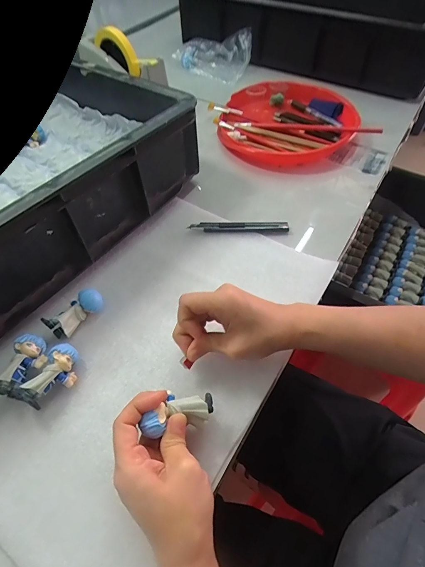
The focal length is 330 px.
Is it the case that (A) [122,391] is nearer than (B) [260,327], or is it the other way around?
(B) [260,327]

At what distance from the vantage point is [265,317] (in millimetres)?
294

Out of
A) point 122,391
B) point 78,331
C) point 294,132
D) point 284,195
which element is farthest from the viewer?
point 294,132

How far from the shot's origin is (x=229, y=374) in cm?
33.8

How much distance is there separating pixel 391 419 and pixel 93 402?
0.40 m

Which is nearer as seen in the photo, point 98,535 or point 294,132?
point 98,535

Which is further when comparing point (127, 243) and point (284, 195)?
point (284, 195)

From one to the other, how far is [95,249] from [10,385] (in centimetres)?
17.9

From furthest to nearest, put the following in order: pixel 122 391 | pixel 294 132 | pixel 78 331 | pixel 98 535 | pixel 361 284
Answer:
pixel 361 284, pixel 294 132, pixel 78 331, pixel 122 391, pixel 98 535

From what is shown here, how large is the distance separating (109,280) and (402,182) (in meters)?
0.73

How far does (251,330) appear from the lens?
29.2 cm

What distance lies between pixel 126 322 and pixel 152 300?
0.04m

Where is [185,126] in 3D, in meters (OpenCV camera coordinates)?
(-0.036, -0.209, 0.443)

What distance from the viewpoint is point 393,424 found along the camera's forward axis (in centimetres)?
45.8

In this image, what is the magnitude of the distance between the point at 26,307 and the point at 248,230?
29.0 cm

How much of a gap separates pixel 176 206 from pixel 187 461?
0.35 metres

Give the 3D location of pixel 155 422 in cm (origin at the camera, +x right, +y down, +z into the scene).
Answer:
(-4.5, 11.1, 26.5)

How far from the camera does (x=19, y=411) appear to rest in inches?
12.44

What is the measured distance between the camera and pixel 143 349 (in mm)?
354

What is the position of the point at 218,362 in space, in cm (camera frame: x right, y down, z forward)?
(0.6, 8.2, 34.5)

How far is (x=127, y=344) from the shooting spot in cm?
35.9

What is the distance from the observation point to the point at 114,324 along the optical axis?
377mm

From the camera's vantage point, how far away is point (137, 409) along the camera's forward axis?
10.30 inches
